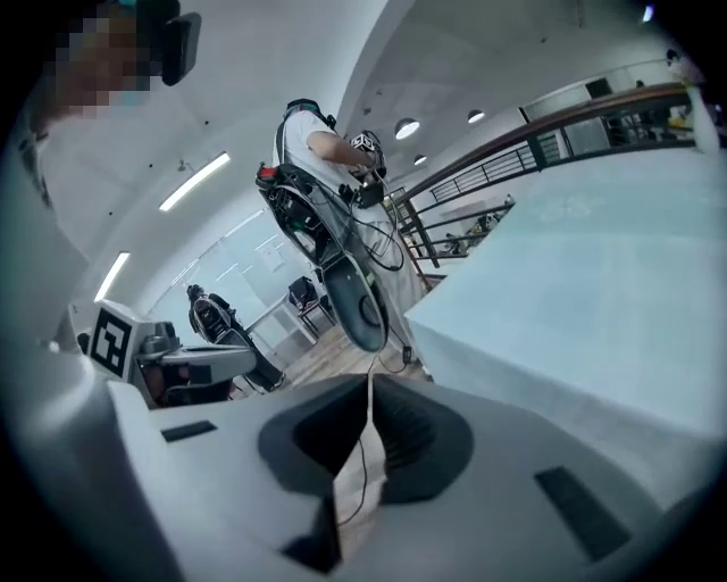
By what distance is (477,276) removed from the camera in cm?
22.5

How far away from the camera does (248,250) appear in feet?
9.26

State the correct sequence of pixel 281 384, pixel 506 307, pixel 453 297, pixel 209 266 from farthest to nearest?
pixel 209 266
pixel 281 384
pixel 453 297
pixel 506 307

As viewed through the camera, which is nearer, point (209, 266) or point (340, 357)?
point (340, 357)

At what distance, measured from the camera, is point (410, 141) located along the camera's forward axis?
447.0 cm

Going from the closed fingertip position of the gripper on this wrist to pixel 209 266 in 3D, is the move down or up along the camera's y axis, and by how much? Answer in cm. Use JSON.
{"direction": "up", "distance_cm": 48.2}

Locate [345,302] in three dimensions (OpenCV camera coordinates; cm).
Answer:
(-11.7, 6.8, 83.9)

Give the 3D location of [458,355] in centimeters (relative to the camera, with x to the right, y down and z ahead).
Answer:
(10.1, 7.5, 17.6)

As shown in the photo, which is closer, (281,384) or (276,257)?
(281,384)

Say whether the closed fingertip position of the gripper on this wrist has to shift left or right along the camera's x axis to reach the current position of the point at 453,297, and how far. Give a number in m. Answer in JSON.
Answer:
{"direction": "right", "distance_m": 0.122}

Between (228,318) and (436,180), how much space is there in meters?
2.43

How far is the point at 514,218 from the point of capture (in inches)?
11.74

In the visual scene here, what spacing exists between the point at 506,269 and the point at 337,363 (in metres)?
1.65

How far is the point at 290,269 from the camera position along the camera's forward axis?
3125 millimetres

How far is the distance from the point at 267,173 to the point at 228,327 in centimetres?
177.8

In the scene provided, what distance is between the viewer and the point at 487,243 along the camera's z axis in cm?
28.5

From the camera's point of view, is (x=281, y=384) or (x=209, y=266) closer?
(x=281, y=384)

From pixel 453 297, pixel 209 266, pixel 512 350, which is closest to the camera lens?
pixel 512 350

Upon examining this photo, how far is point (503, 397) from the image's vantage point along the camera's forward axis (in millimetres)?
132

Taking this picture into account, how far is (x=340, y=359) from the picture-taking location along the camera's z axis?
63.66 inches

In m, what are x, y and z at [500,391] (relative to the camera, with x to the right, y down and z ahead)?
(0.133, 0.104, 0.134)

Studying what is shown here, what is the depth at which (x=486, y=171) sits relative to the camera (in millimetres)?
4662

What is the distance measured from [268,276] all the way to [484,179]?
7428 mm

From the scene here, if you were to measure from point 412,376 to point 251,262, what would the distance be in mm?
3300

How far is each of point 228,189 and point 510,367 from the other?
410.8 centimetres

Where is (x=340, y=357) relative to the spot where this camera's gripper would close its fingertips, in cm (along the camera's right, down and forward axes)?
(-29.0, 63.5, 154.1)

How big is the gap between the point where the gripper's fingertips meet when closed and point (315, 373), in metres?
1.83
